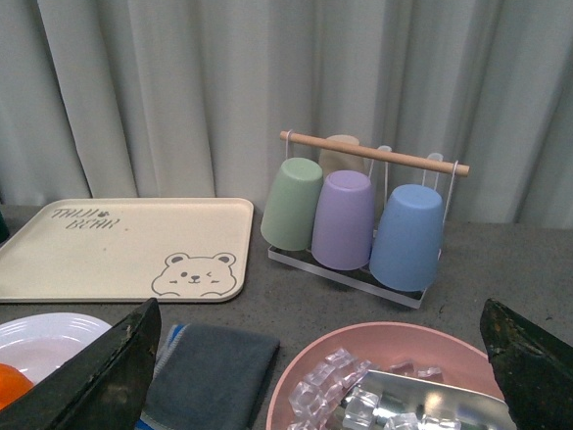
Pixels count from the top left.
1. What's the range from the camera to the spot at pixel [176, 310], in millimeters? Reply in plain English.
The distance from the camera to the spot at pixel [176, 310] is 497 mm.
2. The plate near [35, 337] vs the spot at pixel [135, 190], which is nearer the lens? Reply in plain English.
Of the spot at pixel [135, 190] and the plate near [35, 337], the one nearer the lens is the plate near [35, 337].
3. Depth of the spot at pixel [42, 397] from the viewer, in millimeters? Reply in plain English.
The z-distance from the camera to the spot at pixel [42, 397] is 64 mm.
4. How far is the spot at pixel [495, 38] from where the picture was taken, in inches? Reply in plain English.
The spot at pixel [495, 38] has a depth from the camera of 23.3 in.
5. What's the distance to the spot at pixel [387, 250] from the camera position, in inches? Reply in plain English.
The spot at pixel [387, 250] appears at a camera distance of 17.4 in.
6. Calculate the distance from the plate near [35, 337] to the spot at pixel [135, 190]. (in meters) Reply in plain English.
The plate near [35, 337] and the spot at pixel [135, 190] are 0.352 m apart.
